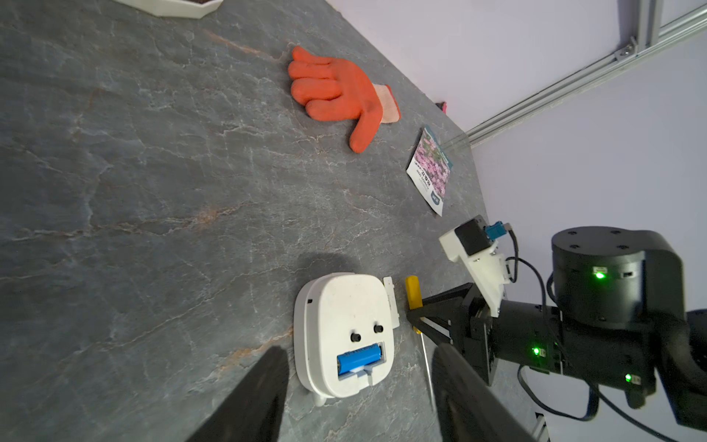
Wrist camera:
Prompt: Say the depth of pixel (179, 152). Use cm. A rough figure will do.
Response: 19 cm.

Prompt: Depth of pixel (480, 114) from the viewer, in cm? A rough figure will do.
Response: 74 cm.

Prompt: What's the camera depth reading for pixel (424, 270), in cm? A rough figure will do.
Response: 39 cm.

Prompt: If you measured from the camera, would pixel (286, 112) or pixel (223, 222) be closer?
Response: Pixel (223, 222).

Prompt: Which sits closer to the camera, pixel (138, 70) or pixel (524, 115), in this frame?
Response: Pixel (138, 70).

